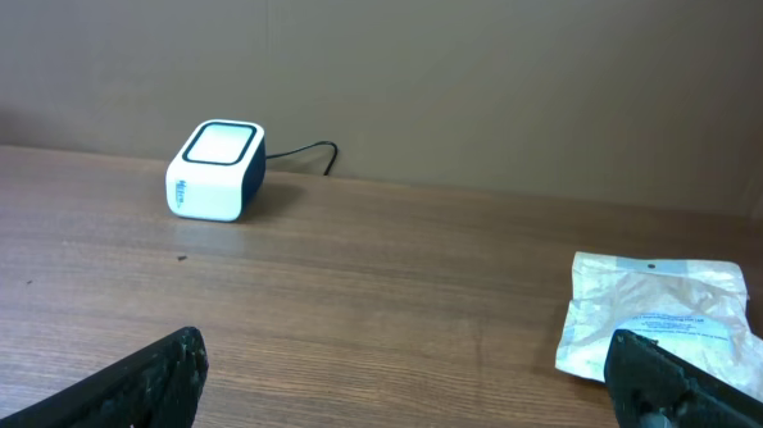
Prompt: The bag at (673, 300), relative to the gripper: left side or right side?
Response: right

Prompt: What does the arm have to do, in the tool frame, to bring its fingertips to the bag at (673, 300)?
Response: right 22.6cm, down 15.5cm, forward 21.2cm

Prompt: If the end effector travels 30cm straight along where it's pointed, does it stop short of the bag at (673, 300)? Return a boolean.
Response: false

